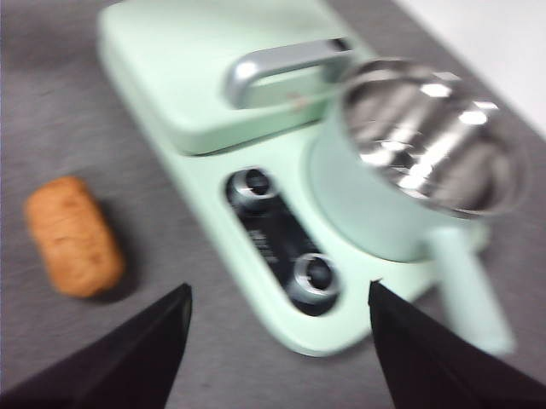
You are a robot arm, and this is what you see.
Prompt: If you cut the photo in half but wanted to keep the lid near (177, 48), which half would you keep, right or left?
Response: left

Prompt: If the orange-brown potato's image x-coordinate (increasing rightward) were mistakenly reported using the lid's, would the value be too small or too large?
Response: too large

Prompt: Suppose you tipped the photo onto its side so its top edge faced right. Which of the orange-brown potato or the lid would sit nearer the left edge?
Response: the orange-brown potato

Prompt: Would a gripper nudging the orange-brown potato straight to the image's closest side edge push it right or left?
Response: left

